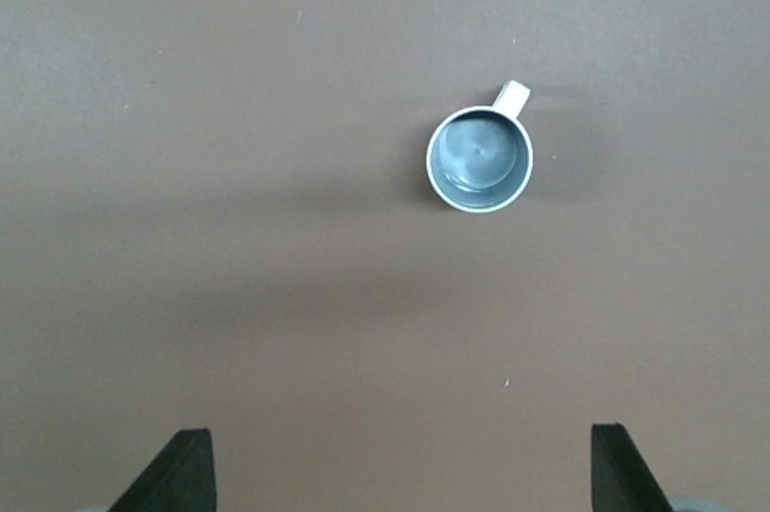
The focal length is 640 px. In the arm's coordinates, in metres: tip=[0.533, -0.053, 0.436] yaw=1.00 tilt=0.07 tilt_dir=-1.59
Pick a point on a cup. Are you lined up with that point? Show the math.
Cup: pixel (478, 159)
Going straight down, the gripper lands at: (458, 203)
Error right in the image ≈ 0.018 m
Error up in the image ≈ 0.034 m
Image right, in the arm's axes = (cos(yaw), sin(yaw)) = (cos(1.00), sin(1.00)) = (0.540, 0.841)
Image up, in the arm's axes = (-sin(yaw), cos(yaw)) = (-0.841, 0.540)
Move = error right · image right + error up · image up = 0.018 · (0.540, 0.841) + 0.034 · (-0.841, 0.540) = (-0.019, 0.033) m
Target = tip + move = (0.533, -0.053) + (-0.019, 0.033) = (0.514, -0.020) m
Length of the move = √((-0.019)² + 0.033²) = 0.038 m
Lined up (within 0.02 m)? 0.038 ≥ 0.02, so no
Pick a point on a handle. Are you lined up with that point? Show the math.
Handle: pixel (515, 93)
Going straight down, the gripper lands at: (458, 203)
Error right in the image ≈ 0.050 m
Error up in the image ≈ 0.092 m
Image right, in the arm's axes = (cos(yaw), sin(yaw)) = (cos(1.00), sin(1.00)) = (0.540, 0.841)
Image up, in the arm's axes = (-sin(yaw), cos(yaw)) = (-0.841, 0.540)
Move = error right · image right + error up · image up = 0.050 · (0.540, 0.841) + 0.092 · (-0.841, 0.540) = (-0.050, 0.092) m
Target = tip + move = (0.533, -0.053) + (-0.050, 0.092) = (0.483, 0.039) m
Length of the move = √((-0.050)² + 0.092²) = 0.105 m
Lined up (within 0.02 m)? 0.105 ≥ 0.02, so no
